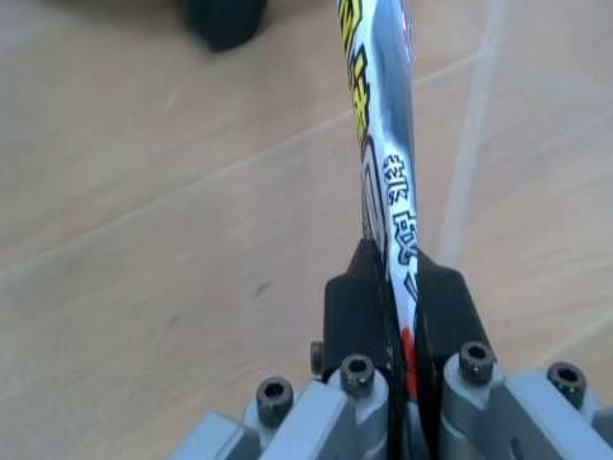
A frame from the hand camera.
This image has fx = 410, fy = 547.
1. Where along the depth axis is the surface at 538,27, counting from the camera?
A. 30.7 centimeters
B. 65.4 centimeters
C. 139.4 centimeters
A
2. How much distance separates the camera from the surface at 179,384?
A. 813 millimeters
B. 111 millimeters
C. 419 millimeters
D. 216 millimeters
D
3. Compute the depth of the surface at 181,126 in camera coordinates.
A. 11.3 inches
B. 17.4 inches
A
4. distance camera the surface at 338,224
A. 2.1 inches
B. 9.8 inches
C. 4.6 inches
B
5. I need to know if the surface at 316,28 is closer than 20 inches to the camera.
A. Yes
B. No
A
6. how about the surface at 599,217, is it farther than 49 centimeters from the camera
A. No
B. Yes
A
